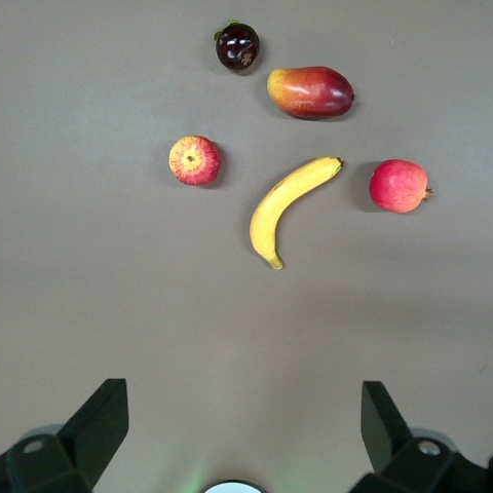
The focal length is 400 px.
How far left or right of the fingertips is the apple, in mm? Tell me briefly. Probably 95 mm left.
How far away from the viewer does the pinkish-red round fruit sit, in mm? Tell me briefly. The depth is 540 mm.
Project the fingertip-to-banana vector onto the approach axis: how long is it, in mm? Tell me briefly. Around 430 mm forward.
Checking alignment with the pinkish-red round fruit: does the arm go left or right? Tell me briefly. Looks like right.
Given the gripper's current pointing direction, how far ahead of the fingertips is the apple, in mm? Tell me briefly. 406 mm forward.
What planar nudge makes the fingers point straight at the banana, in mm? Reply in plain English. Needs 22 mm right and 98 mm up to point at the banana.
